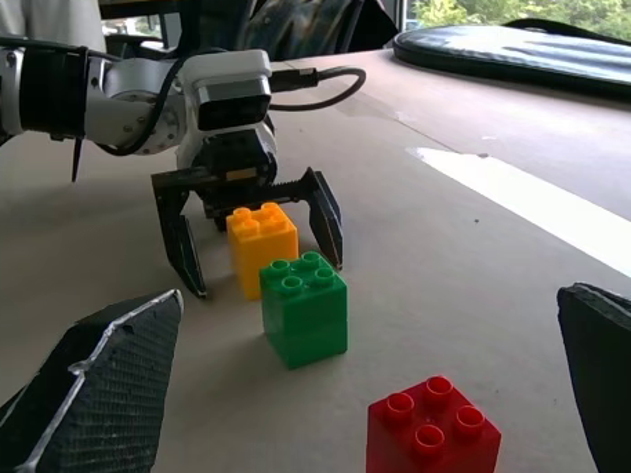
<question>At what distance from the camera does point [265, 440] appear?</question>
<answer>~20.8 centimeters</answer>
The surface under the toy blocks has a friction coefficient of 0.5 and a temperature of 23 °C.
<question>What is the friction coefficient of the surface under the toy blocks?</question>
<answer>The surface's friction coefficient is 0.5.</answer>
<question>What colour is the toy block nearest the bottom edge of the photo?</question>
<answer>It is red.</answer>
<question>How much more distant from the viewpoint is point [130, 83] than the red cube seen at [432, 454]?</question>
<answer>~20.6 centimeters</answer>
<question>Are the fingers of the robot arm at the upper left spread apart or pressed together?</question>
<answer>Spread apart</answer>
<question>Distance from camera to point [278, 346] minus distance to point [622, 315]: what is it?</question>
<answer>~16.7 centimeters</answer>
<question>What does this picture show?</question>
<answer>A robot arm with a gripper reaches towards toy building blocks on a flat surface, with another gripper's fingers at the photo's edges.</answer>
